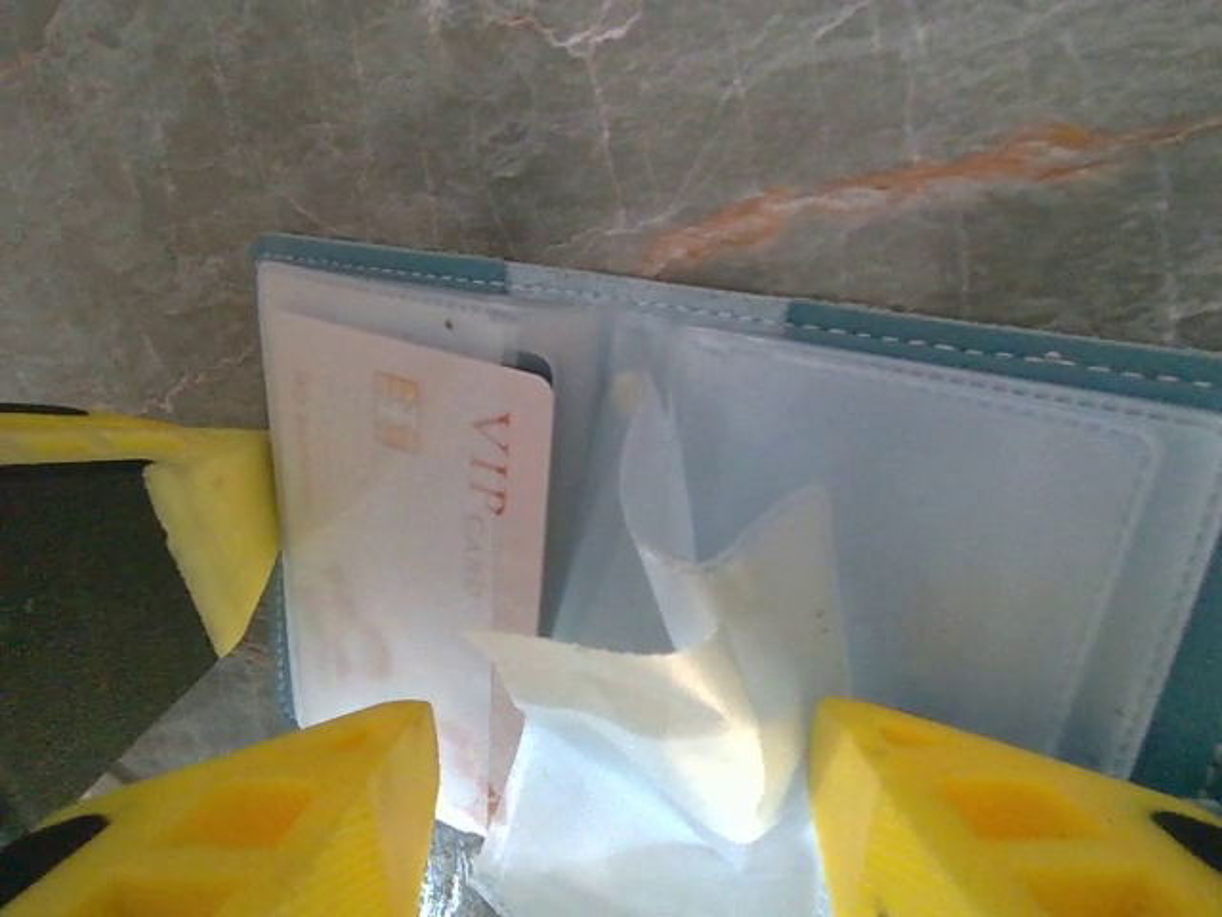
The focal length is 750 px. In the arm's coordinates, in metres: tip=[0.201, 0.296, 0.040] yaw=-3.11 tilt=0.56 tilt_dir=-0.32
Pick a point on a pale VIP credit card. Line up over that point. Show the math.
Pale VIP credit card: at (413, 449)
Where the gripper would land: (655, 697)
Offset right in the picture ≈ -0.046 m
Offset up in the picture ≈ 0.027 m
Picture right, in the arm's axes = (cos(yaw), sin(yaw)) = (cos(-3.11), sin(-3.11)) = (-1.000, -0.032)
Picture up, in the arm's axes = (-sin(yaw), cos(yaw)) = (0.032, -1.000)
Move = offset right * picture right + offset up * picture up = -0.046 * (-1.000, -0.032) + 0.027 * (0.032, -1.000) = (0.047, -0.026) m
Target = tip + move = (0.201, 0.296) + (0.047, -0.026) = (0.248, 0.270) m
Length of the move = sqrt(0.047^2 + (-0.026)^2) = 0.054 m
Lined up to begin with (within 0.02 m)? 0.054 >= 0.02, so no
